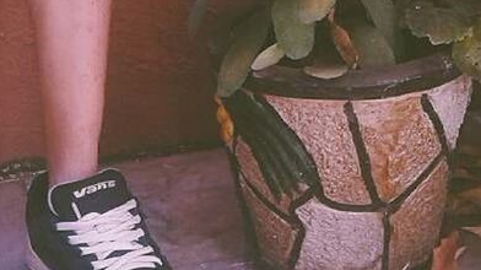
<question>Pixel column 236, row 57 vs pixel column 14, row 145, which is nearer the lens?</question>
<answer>Pixel column 236, row 57</answer>
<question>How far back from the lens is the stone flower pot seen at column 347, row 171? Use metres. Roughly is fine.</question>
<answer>1.9 m</answer>
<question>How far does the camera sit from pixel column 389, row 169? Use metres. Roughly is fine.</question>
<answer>1.9 m</answer>
